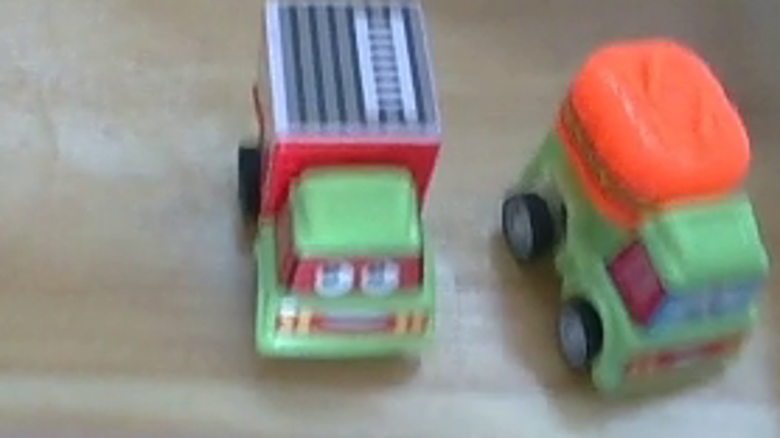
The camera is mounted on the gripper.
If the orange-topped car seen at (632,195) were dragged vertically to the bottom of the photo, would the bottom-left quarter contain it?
no
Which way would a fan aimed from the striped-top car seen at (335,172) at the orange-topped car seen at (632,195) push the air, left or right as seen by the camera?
right
